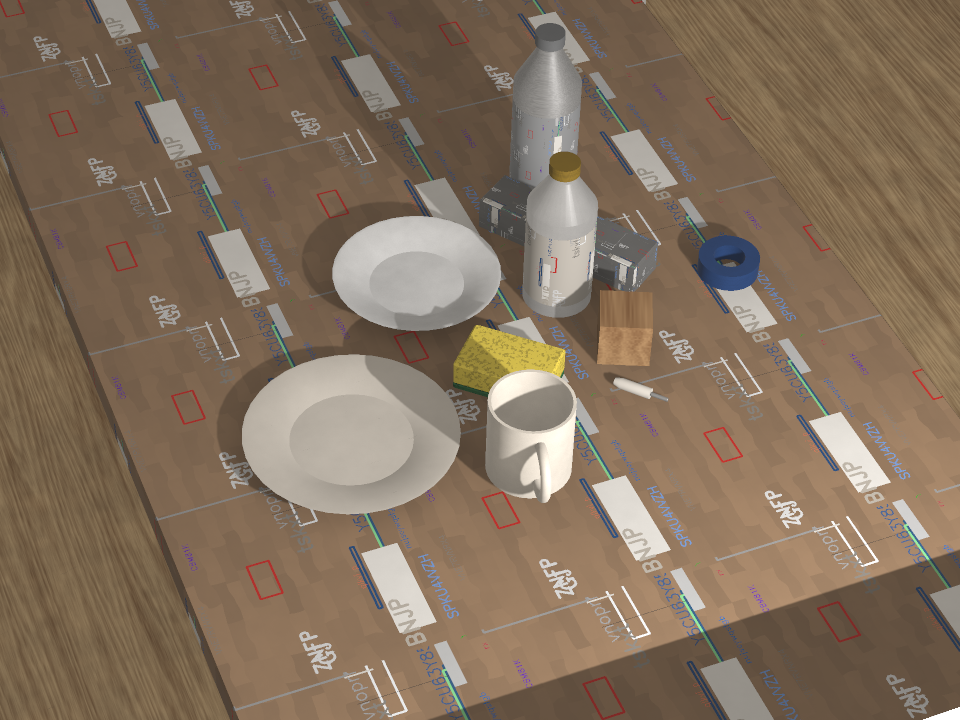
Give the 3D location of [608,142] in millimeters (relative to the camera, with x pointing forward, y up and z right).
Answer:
(2466, 234, 138)

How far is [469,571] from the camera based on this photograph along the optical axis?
6.693 ft

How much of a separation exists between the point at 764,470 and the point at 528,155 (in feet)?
1.42

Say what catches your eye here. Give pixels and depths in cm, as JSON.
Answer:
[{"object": "plate", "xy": [416, 273], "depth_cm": 230.7}, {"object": "bottle", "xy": [560, 240], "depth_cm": 220.0}]

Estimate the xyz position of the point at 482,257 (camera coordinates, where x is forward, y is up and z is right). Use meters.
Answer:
(2.310, 0.103, 0.003)

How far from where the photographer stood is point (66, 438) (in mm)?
3109

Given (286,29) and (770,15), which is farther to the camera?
(770,15)

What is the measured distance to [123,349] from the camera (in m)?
2.23

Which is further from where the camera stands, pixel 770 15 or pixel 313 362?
pixel 770 15

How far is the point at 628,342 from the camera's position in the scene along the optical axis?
2206 millimetres

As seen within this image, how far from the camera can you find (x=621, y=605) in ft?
6.62

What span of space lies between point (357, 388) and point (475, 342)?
12.1 centimetres

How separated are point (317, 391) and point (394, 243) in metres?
0.22

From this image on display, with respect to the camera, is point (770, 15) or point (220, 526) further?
point (770, 15)

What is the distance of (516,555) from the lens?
205.5 centimetres

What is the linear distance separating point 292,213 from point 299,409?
0.939 ft

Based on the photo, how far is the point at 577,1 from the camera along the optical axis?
8.677 feet

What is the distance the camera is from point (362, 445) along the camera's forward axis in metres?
2.14
